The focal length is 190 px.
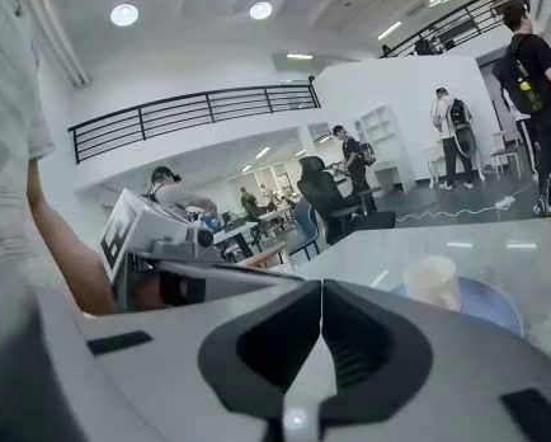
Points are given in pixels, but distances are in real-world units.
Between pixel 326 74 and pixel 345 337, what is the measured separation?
225.81 inches

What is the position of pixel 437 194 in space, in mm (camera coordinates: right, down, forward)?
(2566, -335, 2343)

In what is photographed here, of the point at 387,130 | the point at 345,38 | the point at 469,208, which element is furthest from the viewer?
the point at 345,38

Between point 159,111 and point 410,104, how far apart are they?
17.176 ft

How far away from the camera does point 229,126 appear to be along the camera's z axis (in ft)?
13.20

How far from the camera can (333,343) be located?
9.5 cm

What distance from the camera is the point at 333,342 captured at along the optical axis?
95 mm

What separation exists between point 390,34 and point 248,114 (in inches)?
273.39

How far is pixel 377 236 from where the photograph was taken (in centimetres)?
62.1

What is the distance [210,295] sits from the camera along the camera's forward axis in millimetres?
128

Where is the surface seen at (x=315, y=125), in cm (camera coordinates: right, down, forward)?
(102.4, -263.8, 475.8)

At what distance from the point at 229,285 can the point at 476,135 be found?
393.5 cm

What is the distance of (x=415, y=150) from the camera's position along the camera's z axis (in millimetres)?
2931

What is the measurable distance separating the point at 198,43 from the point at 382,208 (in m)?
5.85

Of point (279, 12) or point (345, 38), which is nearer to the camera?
point (279, 12)

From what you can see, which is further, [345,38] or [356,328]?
[345,38]

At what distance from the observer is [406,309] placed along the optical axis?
6.9cm

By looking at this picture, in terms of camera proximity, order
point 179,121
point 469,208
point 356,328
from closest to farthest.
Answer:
point 356,328 → point 469,208 → point 179,121

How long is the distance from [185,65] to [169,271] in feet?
17.98

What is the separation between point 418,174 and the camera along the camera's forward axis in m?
3.10

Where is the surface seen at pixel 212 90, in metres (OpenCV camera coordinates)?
(-1.623, -2.932, 3.902)

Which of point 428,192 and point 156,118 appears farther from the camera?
point 156,118

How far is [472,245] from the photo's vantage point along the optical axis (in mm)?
308
